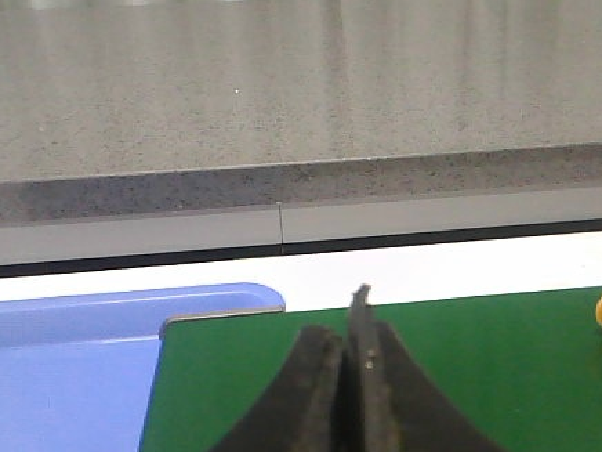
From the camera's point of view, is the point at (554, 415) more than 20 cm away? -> yes
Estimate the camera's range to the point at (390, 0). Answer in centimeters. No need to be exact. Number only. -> 112
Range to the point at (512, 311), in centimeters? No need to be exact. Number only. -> 43
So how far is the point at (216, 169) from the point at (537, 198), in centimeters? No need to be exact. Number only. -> 29
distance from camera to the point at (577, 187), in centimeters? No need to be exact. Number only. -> 61
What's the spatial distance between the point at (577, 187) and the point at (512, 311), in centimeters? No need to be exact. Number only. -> 23
